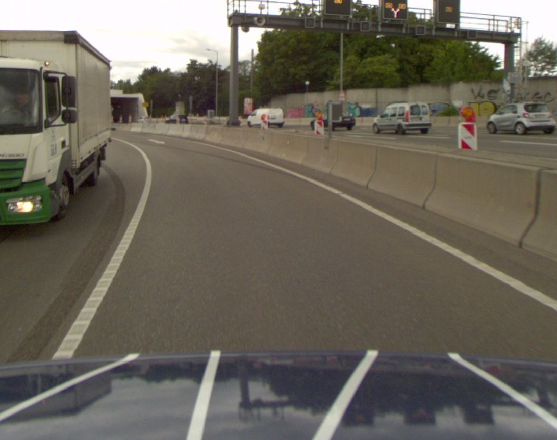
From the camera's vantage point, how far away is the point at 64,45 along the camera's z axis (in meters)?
6.71

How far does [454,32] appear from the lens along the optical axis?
2670 centimetres

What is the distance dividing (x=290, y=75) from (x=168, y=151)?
160 ft

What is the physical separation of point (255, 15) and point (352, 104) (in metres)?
30.5

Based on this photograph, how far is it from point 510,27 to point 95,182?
28609 millimetres

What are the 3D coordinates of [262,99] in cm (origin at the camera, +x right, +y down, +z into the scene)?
(-275, -1857, 7034)

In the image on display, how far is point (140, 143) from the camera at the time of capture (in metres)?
26.3

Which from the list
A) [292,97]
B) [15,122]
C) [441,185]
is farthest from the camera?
[292,97]

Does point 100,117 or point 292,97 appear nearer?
point 100,117

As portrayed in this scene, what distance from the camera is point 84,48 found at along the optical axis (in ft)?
24.9

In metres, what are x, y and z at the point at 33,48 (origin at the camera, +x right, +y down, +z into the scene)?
(-3.95, -2.67, 6.63)

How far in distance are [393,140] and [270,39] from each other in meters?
48.7

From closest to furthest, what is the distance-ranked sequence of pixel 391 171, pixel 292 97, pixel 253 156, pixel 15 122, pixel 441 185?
pixel 15 122
pixel 441 185
pixel 391 171
pixel 253 156
pixel 292 97

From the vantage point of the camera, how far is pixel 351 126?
107 ft

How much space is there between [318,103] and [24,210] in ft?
175

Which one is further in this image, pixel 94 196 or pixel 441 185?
pixel 94 196

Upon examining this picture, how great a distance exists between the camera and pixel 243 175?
40.4 feet

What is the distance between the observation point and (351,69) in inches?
1991

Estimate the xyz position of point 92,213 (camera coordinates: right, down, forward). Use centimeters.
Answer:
(-336, -9, 808)

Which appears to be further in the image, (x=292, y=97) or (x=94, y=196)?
(x=292, y=97)

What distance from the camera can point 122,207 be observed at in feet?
27.7

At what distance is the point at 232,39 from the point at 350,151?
48.2ft

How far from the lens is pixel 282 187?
1027 centimetres
